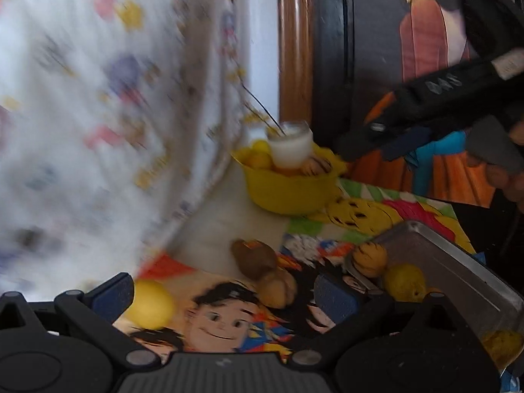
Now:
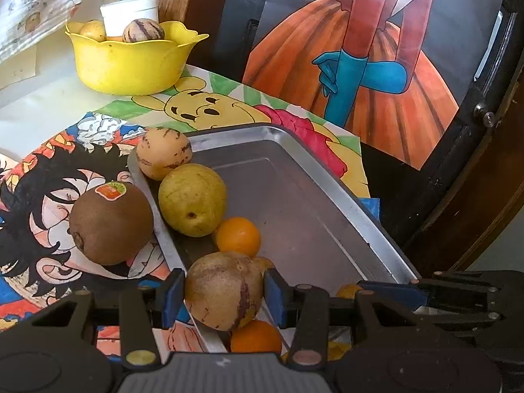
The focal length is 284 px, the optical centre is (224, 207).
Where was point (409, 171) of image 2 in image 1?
[485, 212]
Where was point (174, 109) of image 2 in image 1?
[336, 218]
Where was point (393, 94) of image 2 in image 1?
[458, 153]
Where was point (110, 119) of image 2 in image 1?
[307, 237]
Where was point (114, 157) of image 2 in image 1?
[331, 267]
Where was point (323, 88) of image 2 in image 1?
[408, 164]
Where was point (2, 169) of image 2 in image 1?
[253, 292]
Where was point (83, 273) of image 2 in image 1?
hidden
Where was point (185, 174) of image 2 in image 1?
[407, 272]
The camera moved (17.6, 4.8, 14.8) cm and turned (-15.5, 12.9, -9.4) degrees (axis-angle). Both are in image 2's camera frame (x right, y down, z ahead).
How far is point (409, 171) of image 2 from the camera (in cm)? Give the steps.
Match in image 1: (485, 212)
Lens distortion: too large to triangulate
Depth ~ 73.1 cm
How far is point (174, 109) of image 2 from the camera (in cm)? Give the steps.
Match in image 1: (336, 218)
Lens distortion: too large to triangulate
Depth ~ 39.2 cm
